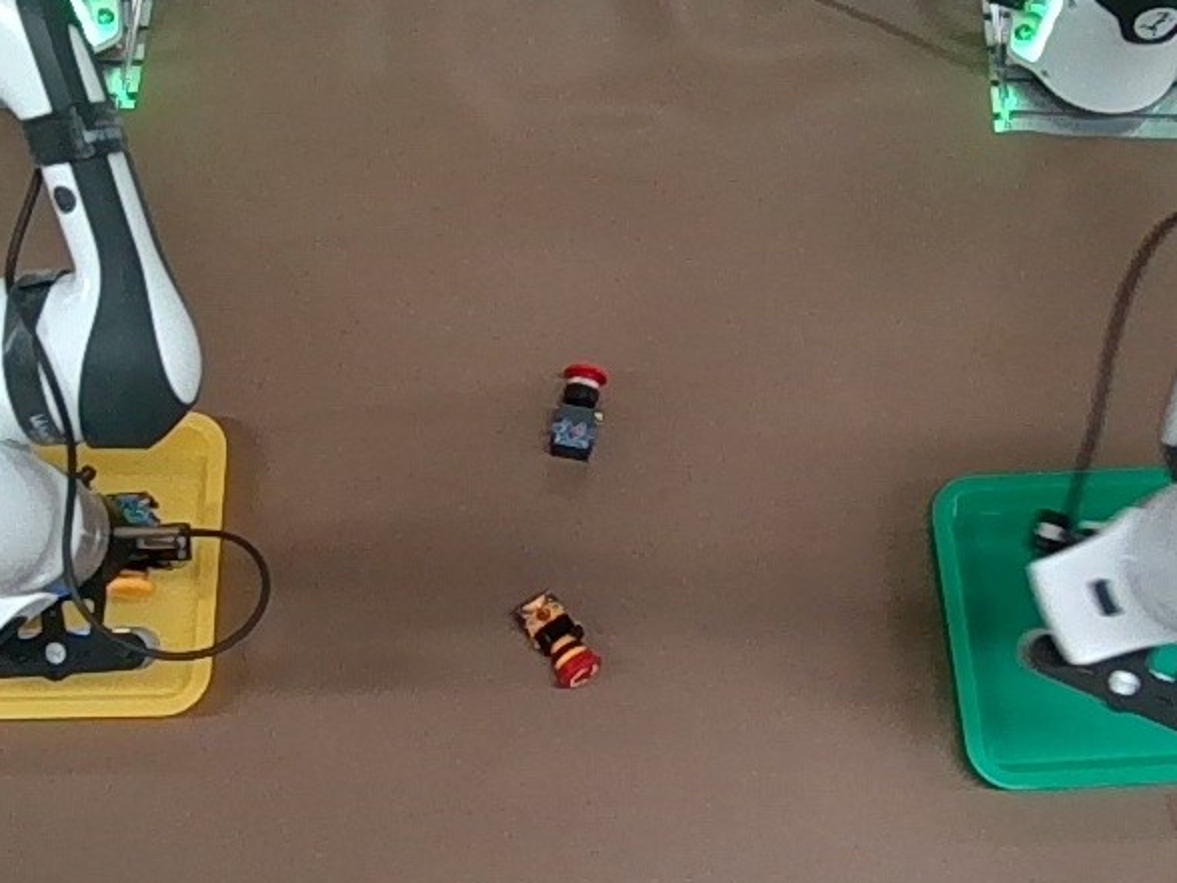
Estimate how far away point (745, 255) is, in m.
1.199
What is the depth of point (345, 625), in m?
1.087
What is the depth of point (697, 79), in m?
1.252
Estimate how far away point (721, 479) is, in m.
1.130
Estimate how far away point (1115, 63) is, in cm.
120.2
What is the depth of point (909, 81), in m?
1.263
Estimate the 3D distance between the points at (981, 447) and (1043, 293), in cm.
16.7
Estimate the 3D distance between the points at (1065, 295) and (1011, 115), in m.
0.198
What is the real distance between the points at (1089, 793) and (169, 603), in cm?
76.3
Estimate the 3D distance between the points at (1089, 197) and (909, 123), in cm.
18.1
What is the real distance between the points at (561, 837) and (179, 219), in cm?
66.7
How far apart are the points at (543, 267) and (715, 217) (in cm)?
16.8
